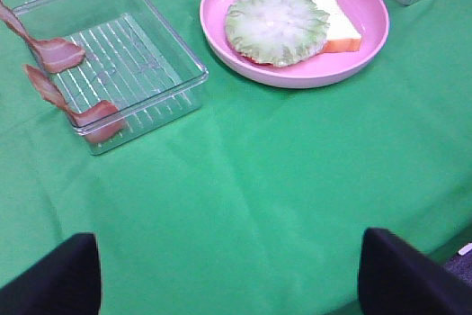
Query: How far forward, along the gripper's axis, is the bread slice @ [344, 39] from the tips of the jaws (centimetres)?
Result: 39.1 cm
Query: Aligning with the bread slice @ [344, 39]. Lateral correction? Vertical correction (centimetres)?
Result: right by 13.2 cm / up by 0.8 cm
